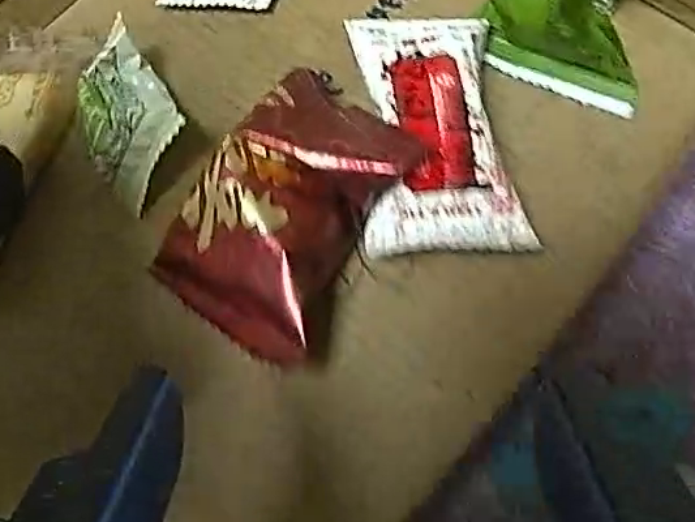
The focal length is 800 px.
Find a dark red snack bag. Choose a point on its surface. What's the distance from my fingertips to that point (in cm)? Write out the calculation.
Where the fingertips would meet: at (363, 396), depth ≈ 12.9 cm
Dark red snack bag: at (269, 221), depth ≈ 17.1 cm
Forward = object depth − fingertip depth = 17.1 − 12.9 = 4.2 cm
Right of the fingertips ≈ -2.0 cm
Down from the fingertips ≈ -2.7 cm
Distance = √(forward² + right² + down²) = √(4.2² + (-2.0)² + (-2.7)²) = 5.4 cm
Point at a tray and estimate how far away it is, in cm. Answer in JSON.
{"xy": [304, 469], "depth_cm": 17.0}
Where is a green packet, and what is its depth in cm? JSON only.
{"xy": [550, 26], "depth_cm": 19.5}
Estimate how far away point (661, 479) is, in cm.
8.6
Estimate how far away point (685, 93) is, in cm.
20.4
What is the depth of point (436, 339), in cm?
18.1
